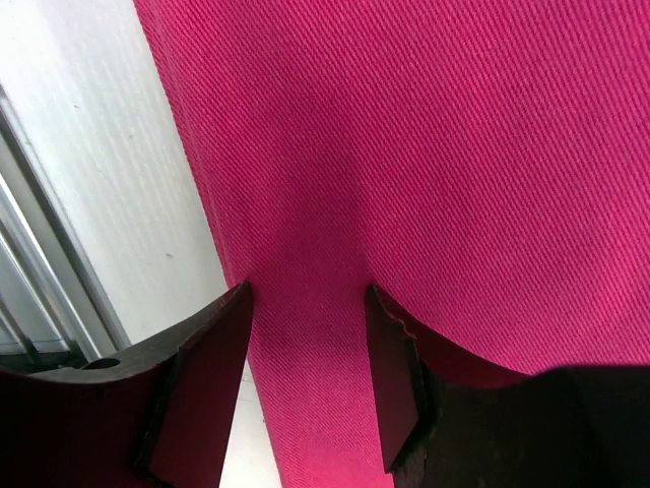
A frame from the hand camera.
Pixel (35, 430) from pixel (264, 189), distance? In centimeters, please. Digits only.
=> 10.5
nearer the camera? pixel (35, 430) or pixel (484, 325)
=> pixel (35, 430)
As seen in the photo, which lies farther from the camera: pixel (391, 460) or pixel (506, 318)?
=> pixel (506, 318)
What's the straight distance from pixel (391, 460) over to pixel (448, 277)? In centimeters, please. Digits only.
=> 6.7
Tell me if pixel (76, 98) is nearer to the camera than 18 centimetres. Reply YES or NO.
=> YES.
